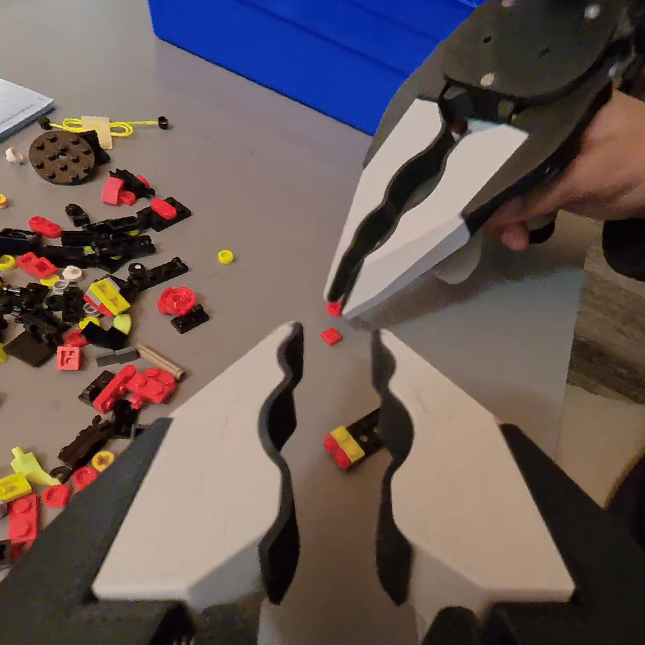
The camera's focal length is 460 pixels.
What is the distance between the camera and the spot at pixel (x=327, y=388)?
A. 215 mm
B. 313 mm
A.
What is the distance between the camera and the spot at pixel (x=478, y=99)?
A. 208 mm
B. 132 mm
C. 327 mm
D. 514 mm
A.
What is the distance between the camera and the spot at pixel (x=316, y=191)?
A. 639 mm
B. 315 mm
B.
What is the distance between the camera and the spot at pixel (x=149, y=160)?
A. 582 mm
B. 300 mm
B.
What is the distance between the camera and the spot at pixel (x=475, y=85)?
A. 434 mm
B. 95 mm
C. 203 mm
D. 929 mm
C.
What is the distance between the camera and the spot at pixel (x=600, y=341)?
A. 605 mm
B. 1311 mm
B.
Let me know the depth of the spot at pixel (x=239, y=226).
A. 278 mm
B. 162 mm
A.
What is the distance between the spot at pixel (x=316, y=191) and the spot at pixel (x=239, y=226), measured point to point?
A. 31 mm
B. 65 mm
C. 14 mm
B.
